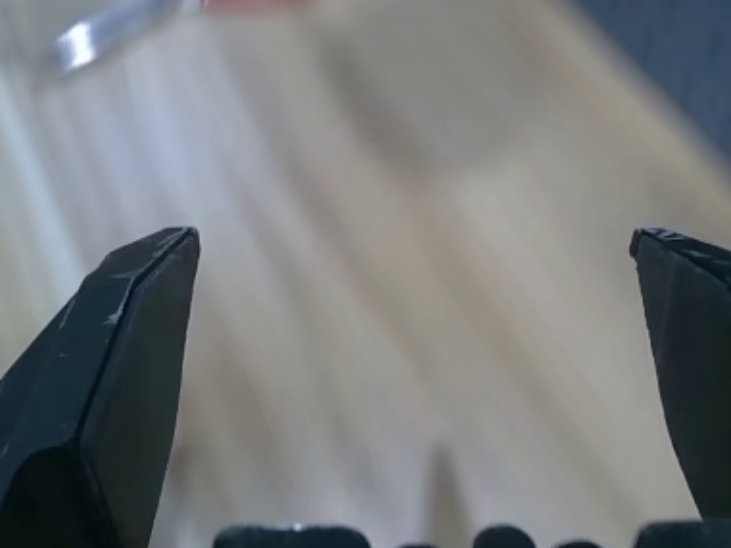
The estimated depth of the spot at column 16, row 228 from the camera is 26.2 centimetres.
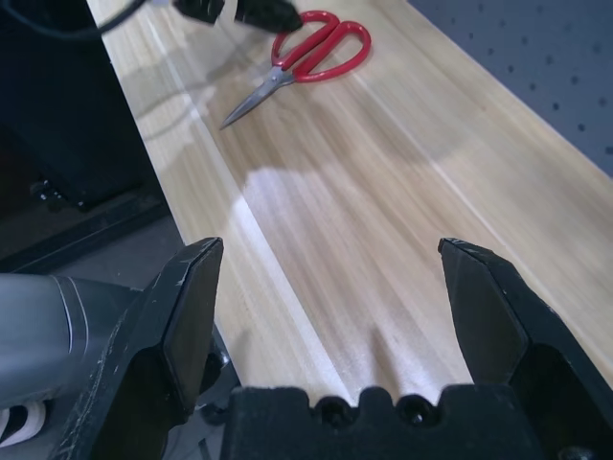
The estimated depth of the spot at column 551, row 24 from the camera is 24.9 centimetres.
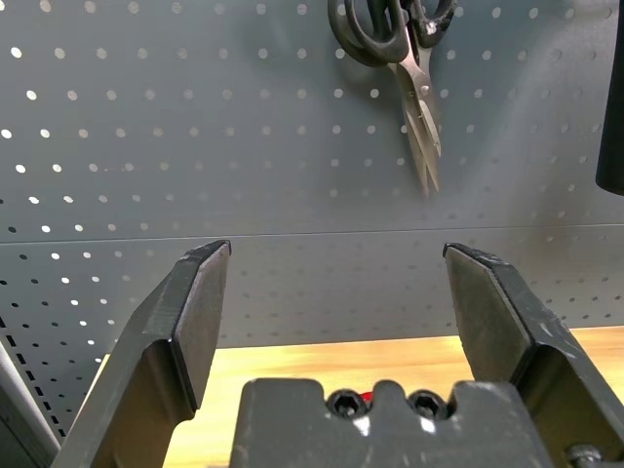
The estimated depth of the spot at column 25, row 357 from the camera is 33.0 centimetres.
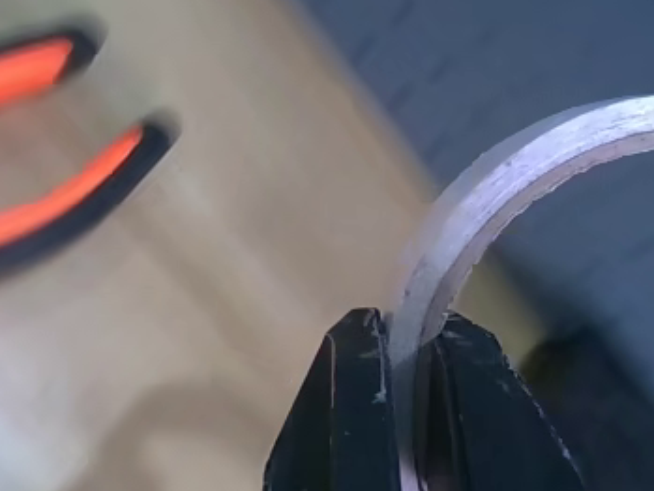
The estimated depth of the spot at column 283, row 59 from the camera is 28.9 centimetres.
